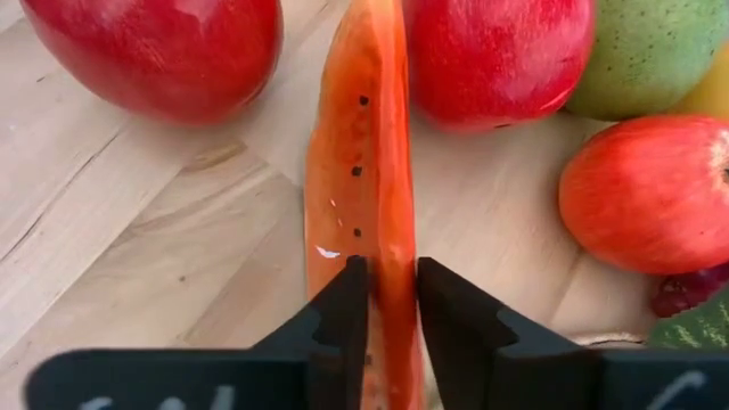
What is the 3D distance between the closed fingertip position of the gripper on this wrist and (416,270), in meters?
0.007

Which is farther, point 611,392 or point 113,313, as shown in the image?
point 113,313

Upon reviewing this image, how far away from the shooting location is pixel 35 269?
138 millimetres

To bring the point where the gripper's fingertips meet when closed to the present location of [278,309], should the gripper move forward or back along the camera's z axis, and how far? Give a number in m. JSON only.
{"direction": "forward", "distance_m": 0.046}

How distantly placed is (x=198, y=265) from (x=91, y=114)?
0.079 meters

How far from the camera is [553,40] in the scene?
128 millimetres

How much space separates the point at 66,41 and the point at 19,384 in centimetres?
11.9

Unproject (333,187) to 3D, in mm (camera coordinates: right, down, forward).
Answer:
(-9, -7, 122)

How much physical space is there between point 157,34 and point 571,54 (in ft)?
0.450

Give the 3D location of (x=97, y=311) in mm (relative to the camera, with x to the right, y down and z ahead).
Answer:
(-102, 40, 140)

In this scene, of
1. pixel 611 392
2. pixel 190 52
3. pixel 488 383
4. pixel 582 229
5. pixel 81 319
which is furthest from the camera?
pixel 582 229

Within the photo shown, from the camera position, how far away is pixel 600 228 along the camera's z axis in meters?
0.165

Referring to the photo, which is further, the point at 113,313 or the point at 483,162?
the point at 483,162

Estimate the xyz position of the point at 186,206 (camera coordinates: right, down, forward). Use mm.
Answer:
(-74, 0, 155)

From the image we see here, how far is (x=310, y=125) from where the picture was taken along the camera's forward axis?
176 mm

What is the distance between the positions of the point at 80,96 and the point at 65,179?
3.7cm

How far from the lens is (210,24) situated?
112mm

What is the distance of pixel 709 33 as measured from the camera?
0.155 metres

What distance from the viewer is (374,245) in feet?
0.342

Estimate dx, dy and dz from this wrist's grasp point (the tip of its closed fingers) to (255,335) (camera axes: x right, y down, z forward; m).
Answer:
(-0.054, 0.034, 0.042)

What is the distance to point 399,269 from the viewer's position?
100 mm

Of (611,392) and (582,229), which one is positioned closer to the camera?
(611,392)

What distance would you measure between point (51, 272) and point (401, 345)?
0.135 meters

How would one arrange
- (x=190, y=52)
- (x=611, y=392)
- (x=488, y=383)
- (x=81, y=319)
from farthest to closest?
(x=81, y=319)
(x=190, y=52)
(x=488, y=383)
(x=611, y=392)

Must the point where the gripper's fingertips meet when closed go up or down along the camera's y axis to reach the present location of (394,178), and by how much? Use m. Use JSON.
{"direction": "up", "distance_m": 0.026}

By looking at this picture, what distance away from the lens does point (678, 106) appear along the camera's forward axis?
181 millimetres

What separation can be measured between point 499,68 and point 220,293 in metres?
0.139
